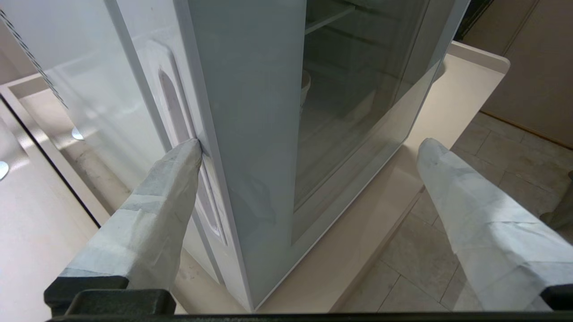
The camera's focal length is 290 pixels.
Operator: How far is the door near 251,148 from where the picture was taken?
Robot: Roughly 14.7cm from the viewpoint.
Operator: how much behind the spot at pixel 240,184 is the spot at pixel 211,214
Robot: Just about 2.8cm.
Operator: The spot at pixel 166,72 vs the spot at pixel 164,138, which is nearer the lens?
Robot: Closer: the spot at pixel 166,72
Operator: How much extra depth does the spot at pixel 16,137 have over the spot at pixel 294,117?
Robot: I'd say 34.2cm.
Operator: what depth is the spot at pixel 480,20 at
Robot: That's 168.7cm.
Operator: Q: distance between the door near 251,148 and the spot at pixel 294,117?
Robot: That's roughly 3.5cm.
